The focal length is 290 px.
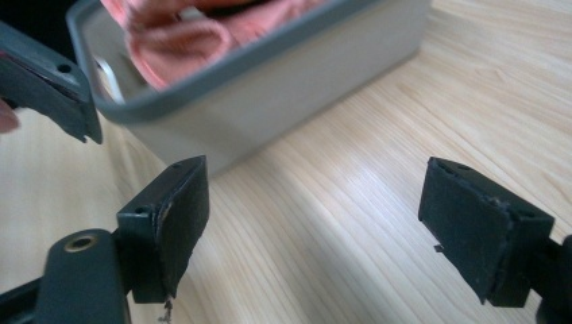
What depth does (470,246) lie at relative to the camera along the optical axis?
7.5 cm

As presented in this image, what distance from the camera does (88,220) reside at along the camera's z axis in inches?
8.86

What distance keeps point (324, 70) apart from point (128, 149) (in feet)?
0.610

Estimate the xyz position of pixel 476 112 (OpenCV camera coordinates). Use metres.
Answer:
(0.140, -0.036, 0.213)

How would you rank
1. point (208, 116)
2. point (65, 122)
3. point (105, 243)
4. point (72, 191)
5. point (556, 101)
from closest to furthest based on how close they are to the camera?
point (105, 243) < point (65, 122) < point (208, 116) < point (556, 101) < point (72, 191)

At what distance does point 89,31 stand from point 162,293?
0.894 ft

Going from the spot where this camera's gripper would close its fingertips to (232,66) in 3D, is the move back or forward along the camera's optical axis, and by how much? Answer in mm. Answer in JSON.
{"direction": "forward", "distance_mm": 48}

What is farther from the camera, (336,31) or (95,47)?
(95,47)

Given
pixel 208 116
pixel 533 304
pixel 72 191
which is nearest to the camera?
pixel 533 304

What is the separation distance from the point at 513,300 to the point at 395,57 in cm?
22.0

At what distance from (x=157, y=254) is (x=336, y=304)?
0.123 m

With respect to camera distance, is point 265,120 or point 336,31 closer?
point 336,31

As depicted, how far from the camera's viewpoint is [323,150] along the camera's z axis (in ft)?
0.723

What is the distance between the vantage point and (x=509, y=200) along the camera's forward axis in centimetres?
6.7

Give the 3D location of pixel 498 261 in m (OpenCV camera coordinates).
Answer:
(0.048, 0.023, 0.066)

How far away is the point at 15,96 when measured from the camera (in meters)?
0.090

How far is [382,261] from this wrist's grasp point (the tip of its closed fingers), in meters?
0.087

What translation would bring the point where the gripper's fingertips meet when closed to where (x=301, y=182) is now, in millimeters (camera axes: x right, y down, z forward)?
(3, 9, 95)

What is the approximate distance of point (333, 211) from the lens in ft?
0.624

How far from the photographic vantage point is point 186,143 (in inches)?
7.39

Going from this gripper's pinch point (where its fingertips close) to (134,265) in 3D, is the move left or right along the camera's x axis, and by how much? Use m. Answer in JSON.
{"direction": "left", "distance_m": 0.042}

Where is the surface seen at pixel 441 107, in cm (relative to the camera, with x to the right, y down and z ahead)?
(11.9, -4.1, 22.3)

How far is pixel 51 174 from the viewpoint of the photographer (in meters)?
0.264

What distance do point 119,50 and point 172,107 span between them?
0.589 ft

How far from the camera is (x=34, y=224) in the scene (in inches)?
9.17

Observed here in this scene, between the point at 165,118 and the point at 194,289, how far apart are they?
10.4cm
